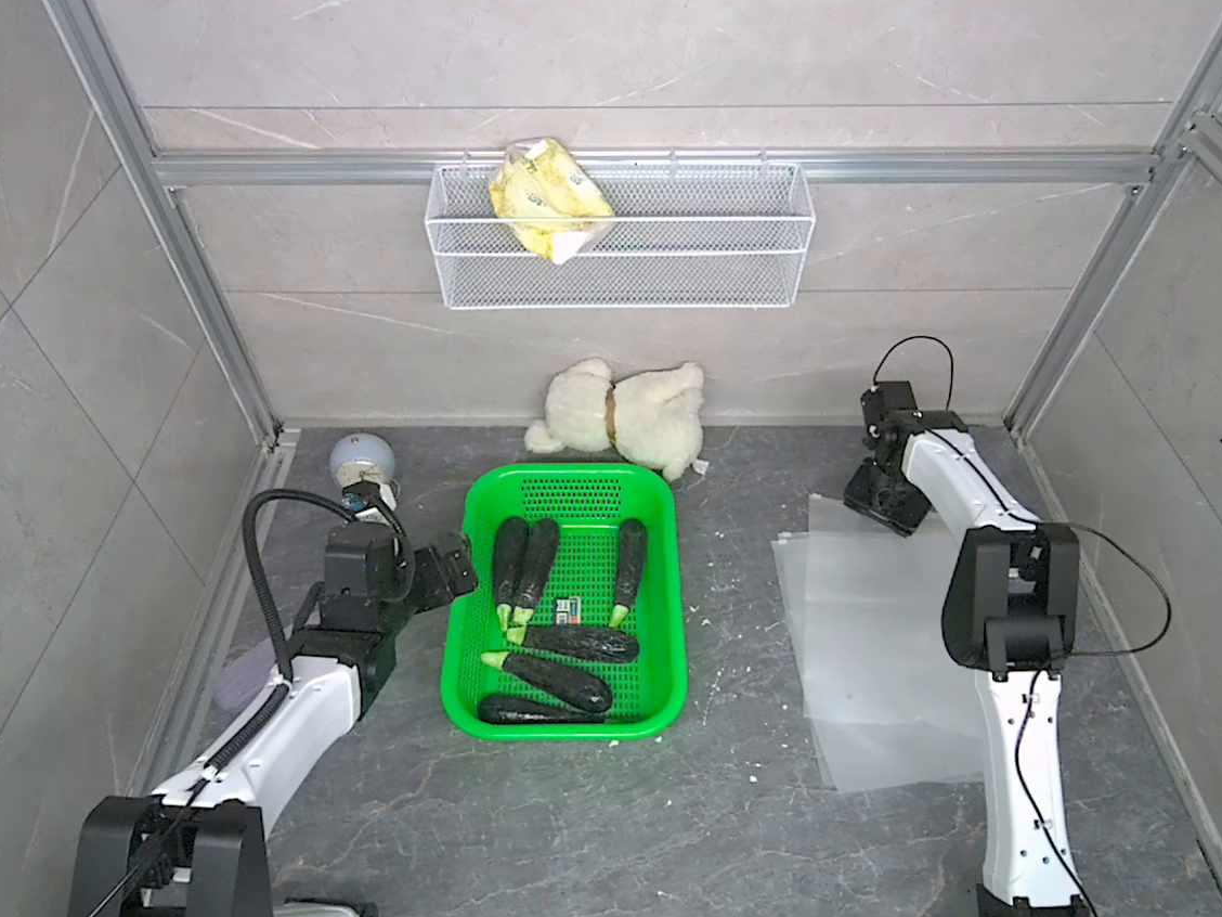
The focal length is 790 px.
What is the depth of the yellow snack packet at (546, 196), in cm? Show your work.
Edge pixels: (505, 155), (587, 237)
Physical size ≈ 12.8 cm
Apparent size = √((587 - 505)² + (237 - 155)²) = 116 px
Depth = focal length × physical size / apparent size = 790 × 12.8 / 116 = 87.2 cm
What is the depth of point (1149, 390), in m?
1.003
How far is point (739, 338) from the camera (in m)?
1.163
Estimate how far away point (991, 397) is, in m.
1.244
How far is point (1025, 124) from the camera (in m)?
0.917
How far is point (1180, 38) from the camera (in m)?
0.848
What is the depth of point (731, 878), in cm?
81.9
